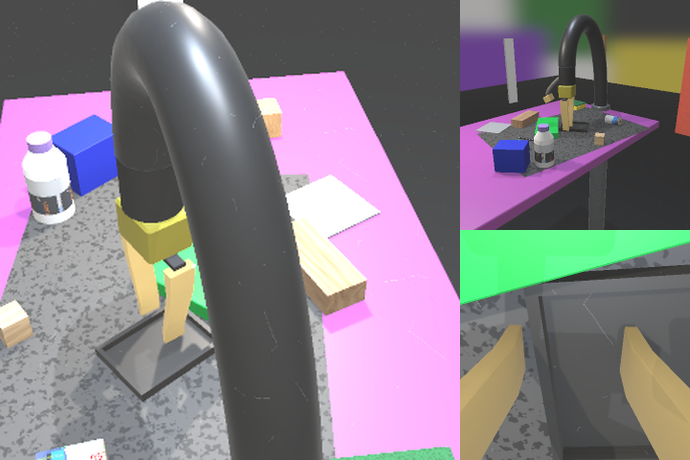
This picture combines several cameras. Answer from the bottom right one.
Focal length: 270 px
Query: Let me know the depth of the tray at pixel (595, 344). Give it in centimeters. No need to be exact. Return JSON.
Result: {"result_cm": 12}
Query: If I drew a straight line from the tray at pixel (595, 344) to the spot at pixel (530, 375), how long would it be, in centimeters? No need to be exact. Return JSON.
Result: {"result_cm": 4}
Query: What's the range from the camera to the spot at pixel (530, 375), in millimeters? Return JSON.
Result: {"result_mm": 138}
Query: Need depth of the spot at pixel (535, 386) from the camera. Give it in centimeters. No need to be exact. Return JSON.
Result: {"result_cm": 14}
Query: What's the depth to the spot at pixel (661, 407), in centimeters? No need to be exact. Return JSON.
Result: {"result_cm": 8}
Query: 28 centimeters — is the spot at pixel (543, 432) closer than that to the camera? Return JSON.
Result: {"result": true}
